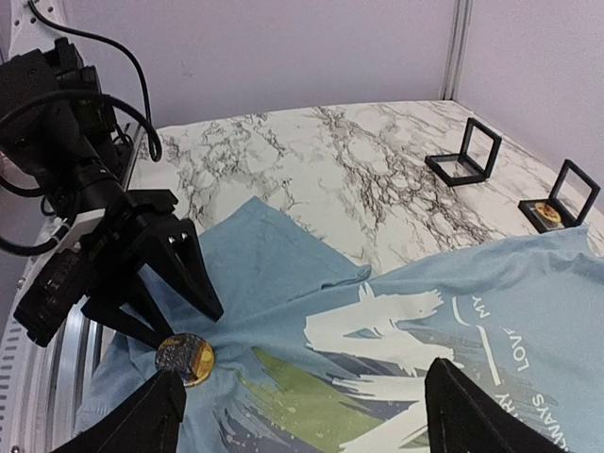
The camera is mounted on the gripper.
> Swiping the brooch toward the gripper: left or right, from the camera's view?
Right
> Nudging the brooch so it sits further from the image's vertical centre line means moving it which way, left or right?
Left
